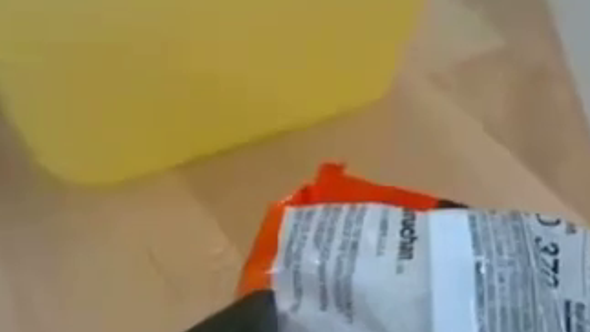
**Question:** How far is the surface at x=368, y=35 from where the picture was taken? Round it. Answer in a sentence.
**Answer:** The depth is 17 cm.

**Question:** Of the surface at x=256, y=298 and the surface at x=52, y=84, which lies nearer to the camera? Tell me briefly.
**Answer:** Going with the surface at x=256, y=298.

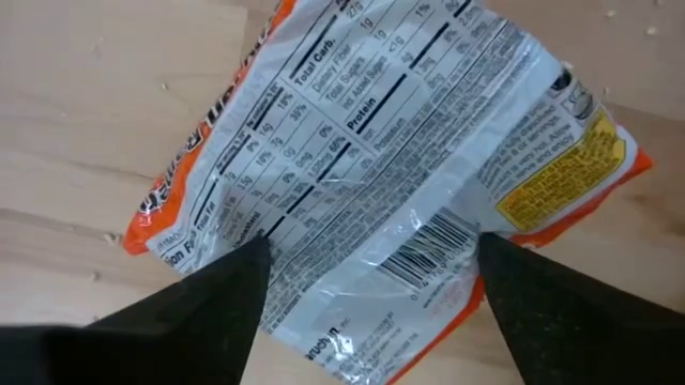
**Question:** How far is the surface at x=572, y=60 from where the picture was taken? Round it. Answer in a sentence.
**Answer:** The depth is 11 cm.

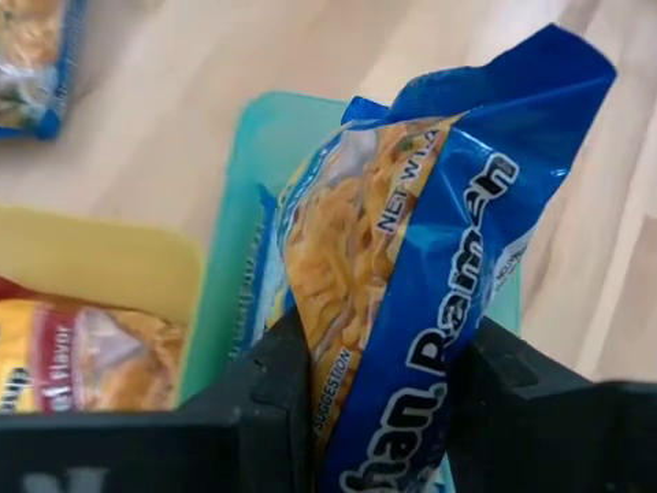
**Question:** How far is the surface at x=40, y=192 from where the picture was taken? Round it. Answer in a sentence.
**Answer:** The depth is 24 cm.

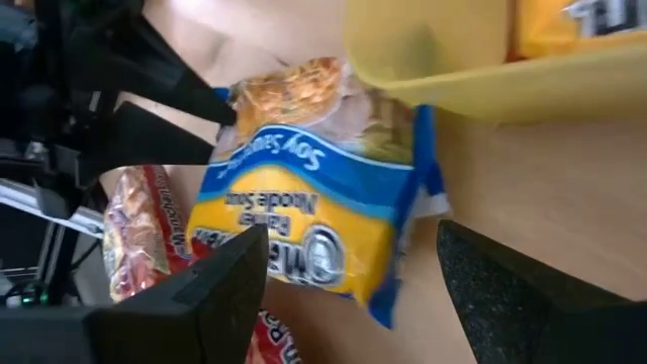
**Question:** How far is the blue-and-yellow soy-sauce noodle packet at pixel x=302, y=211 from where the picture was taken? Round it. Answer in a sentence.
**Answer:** The depth is 13 cm.

